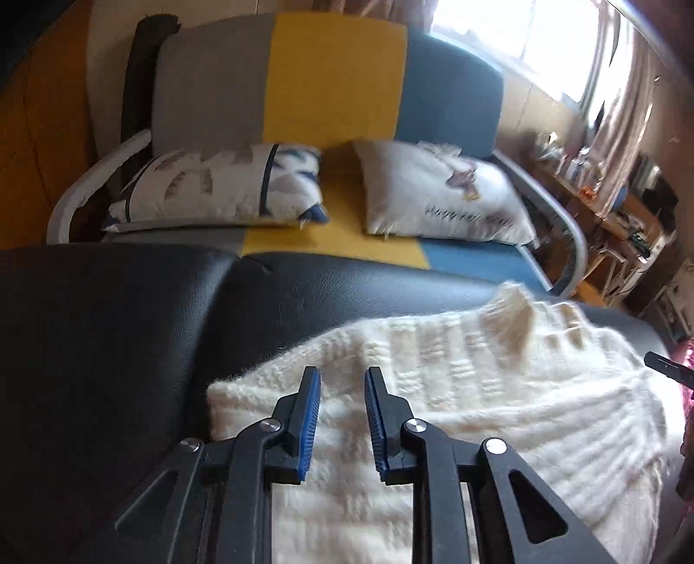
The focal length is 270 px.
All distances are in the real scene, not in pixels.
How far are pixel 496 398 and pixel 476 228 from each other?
565 millimetres

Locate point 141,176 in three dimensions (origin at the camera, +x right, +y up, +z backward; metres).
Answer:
(-0.464, 0.291, -0.435)

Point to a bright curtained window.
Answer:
(542, 44)

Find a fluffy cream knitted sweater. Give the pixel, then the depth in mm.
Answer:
(499,391), 143 mm

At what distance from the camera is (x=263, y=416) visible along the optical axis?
10.3 centimetres

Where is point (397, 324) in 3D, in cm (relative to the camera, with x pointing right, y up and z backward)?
(3.3, -1.3, -15.5)

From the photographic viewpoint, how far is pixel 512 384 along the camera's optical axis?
0.482 ft

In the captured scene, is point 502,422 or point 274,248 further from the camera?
point 274,248

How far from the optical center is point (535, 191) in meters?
0.565

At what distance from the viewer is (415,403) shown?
12.8 cm

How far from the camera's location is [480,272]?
54.6 centimetres

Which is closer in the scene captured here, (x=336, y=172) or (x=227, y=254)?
(x=227, y=254)

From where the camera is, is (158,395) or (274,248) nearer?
(158,395)

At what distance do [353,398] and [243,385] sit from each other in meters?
0.051

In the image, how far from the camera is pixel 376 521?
0.271 feet

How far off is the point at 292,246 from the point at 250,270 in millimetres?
312

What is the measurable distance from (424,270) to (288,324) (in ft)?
0.426

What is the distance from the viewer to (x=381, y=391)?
0.098m

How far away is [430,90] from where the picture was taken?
0.563m
